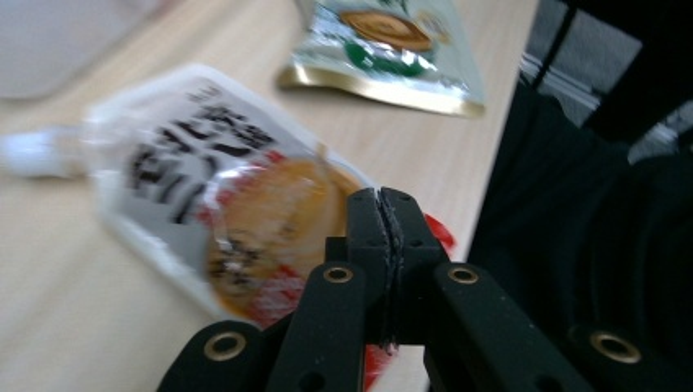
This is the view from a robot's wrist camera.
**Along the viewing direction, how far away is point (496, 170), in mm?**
276 millimeters

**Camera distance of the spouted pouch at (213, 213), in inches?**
5.3 inches

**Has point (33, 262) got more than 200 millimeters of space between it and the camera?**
no

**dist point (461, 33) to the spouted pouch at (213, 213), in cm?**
20.1 centimeters

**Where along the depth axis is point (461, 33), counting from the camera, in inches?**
9.3 inches

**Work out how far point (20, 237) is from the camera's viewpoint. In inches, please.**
5.3 inches

